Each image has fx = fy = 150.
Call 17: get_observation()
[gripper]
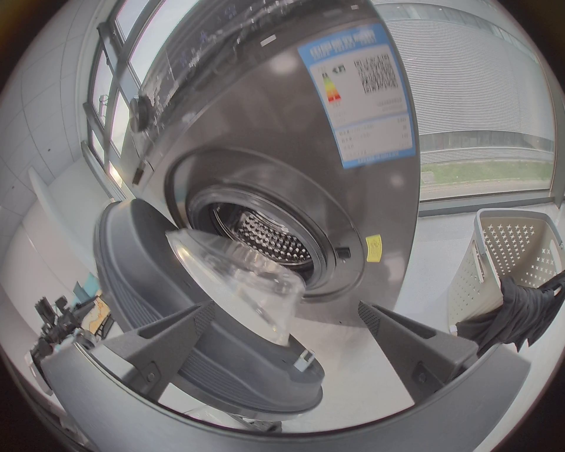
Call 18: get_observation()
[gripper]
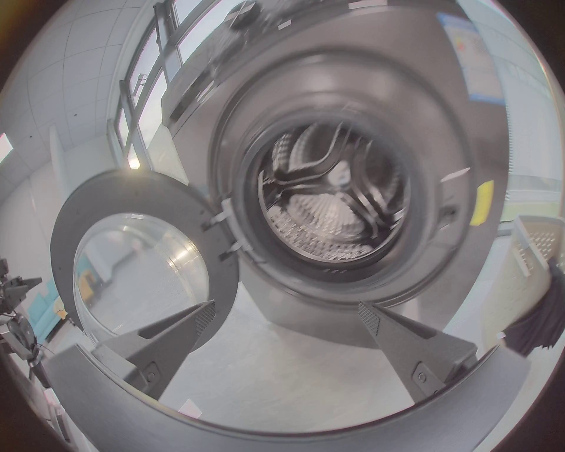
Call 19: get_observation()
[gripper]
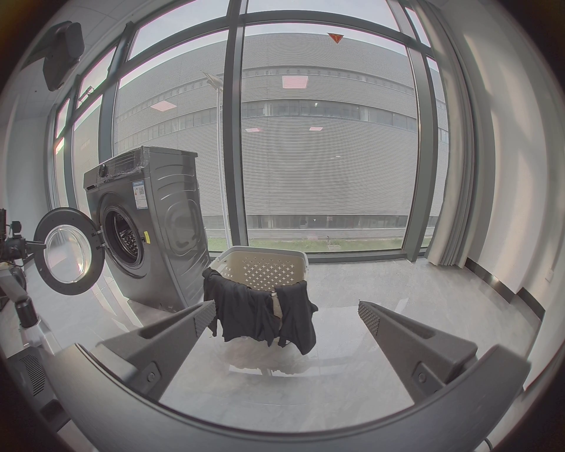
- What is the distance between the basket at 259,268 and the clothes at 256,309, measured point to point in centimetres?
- 28.1 centimetres
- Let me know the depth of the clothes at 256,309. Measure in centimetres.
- 46.2 centimetres
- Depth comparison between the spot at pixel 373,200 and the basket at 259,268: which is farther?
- The spot at pixel 373,200
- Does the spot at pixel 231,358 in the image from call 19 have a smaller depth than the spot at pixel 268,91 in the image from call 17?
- Nope
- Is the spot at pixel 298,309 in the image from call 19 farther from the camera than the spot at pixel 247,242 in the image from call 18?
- Yep
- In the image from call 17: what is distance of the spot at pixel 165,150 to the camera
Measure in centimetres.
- 18.0 centimetres
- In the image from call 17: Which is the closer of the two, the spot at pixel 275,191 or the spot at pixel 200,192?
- The spot at pixel 275,191
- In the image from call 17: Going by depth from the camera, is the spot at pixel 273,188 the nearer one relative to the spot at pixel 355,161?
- Nope
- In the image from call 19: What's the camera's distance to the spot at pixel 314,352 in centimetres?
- 51.9 centimetres
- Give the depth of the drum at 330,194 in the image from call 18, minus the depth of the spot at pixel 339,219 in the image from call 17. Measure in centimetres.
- 32.0 centimetres
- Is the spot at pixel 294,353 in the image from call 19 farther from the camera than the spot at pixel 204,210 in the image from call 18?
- Yep
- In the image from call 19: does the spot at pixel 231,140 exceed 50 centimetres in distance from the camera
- Yep
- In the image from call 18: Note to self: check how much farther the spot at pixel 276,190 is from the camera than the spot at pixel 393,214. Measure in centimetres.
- 16.6 centimetres
